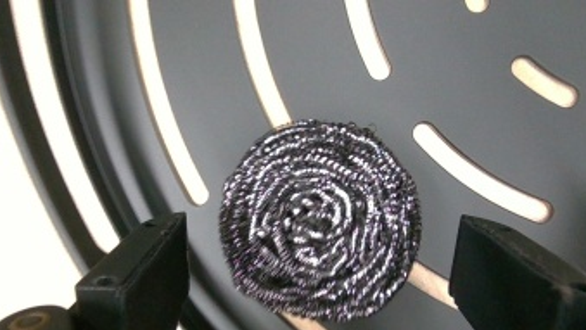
For the steel wool scrubber, the width is 2.3 in.
